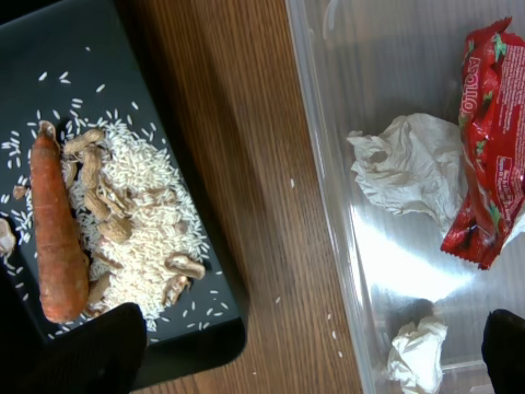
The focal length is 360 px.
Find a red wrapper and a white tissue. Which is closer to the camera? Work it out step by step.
Red wrapper: at (510, 80), depth ≈ 19.3 cm
White tissue: at (416, 351), depth ≈ 23.8 cm
Compare the depths: 19.3 < 23.8
Closer to the camera: red wrapper
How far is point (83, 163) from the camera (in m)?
0.243
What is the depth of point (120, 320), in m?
0.084
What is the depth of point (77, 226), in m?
0.258
